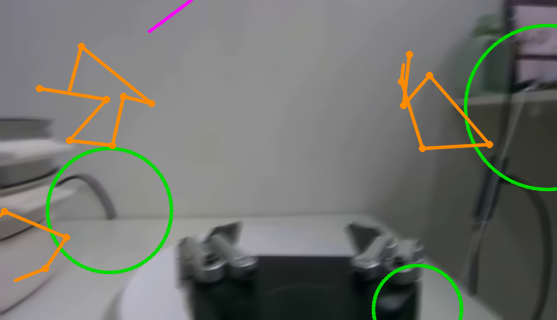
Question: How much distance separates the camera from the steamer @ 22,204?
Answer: 30.2 cm

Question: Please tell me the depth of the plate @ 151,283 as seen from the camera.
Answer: 35.8 cm

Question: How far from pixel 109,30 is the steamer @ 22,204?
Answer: 42.2 cm

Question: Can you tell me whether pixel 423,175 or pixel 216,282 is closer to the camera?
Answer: pixel 216,282

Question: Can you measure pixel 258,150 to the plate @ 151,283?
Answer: 36.0 cm

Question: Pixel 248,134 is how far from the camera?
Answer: 64.2 cm

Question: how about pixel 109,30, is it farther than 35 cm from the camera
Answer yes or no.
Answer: yes

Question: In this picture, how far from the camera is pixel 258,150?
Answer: 65.0 cm

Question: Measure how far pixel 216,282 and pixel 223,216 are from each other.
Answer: 53.5 cm

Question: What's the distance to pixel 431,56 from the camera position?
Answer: 67.0 cm

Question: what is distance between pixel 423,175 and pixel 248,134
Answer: 44.8 cm

